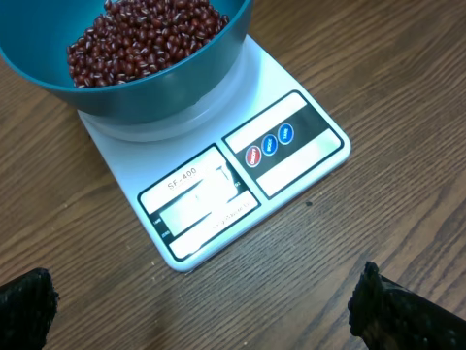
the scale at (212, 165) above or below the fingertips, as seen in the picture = Above
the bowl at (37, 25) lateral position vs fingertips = Left: 12.3 centimetres
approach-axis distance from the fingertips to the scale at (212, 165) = 13.3 centimetres
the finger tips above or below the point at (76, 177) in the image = Below
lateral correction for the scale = Right: 0.2 centimetres
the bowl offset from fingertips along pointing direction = 17.7 centimetres
